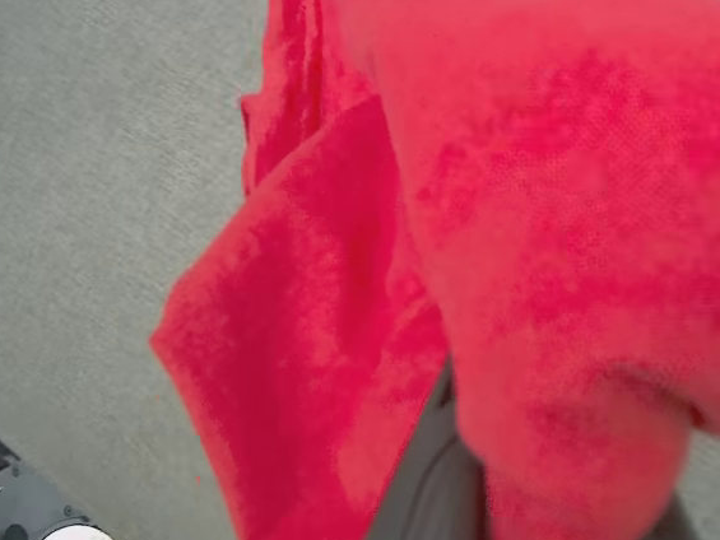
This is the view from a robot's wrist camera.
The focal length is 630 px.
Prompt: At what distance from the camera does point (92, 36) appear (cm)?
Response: 29.6

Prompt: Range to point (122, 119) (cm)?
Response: 28.4

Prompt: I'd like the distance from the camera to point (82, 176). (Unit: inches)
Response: 11.4

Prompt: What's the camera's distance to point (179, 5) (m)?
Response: 0.280

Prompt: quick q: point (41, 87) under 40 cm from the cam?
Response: yep

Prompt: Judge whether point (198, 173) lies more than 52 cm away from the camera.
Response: nope

